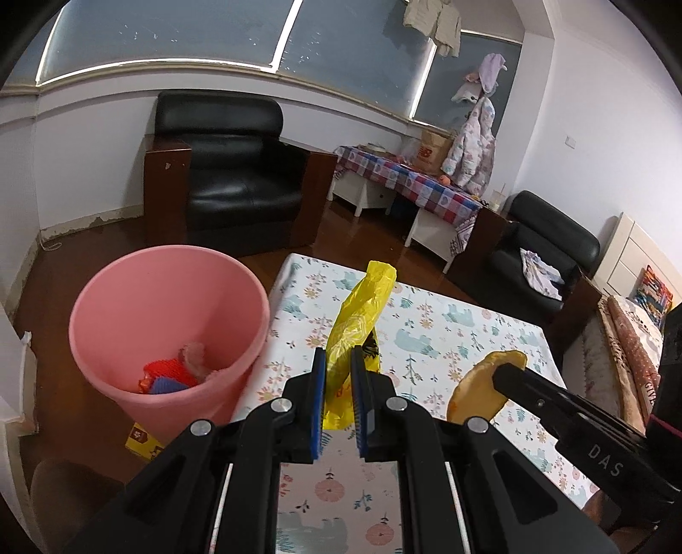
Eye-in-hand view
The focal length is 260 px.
Question: Is it pixel (122, 276) or the yellow wrapper @ (355, 324) that's closer to the camera? Tell me briefly.
Answer: Looks like the yellow wrapper @ (355, 324).

Question: How much more distant from the viewpoint is pixel (254, 165) than the pink bin @ (128, 298)? A rough figure will do. Tell me briefly.
Answer: Around 110 cm, I think.

Question: Roughly how far is the yellow wrapper @ (355, 324) from the pink bin @ (128, 298) in the actual scene? A rough figure will do. Tell me briefly.
Answer: Somewhere around 31 cm.

Question: Where along the depth axis is pixel (517, 251), counting from the camera? A rough figure will do. Tell me briefly.
Answer: Depth: 145 cm.

Question: What's the distance to pixel (448, 335) from the camera position? A rough figure will do. Tell me briefly.
Answer: Approximately 37 cm.

Question: How far is pixel (265, 77) from me, looking through this camera? A rough figure will do. Tell me briefly.
Answer: It's roughly 123 cm from the lens.

Question: Is pixel (151, 275) or is pixel (347, 211) the farther one from the camera? Tell me briefly.
Answer: Pixel (347, 211) is more distant.

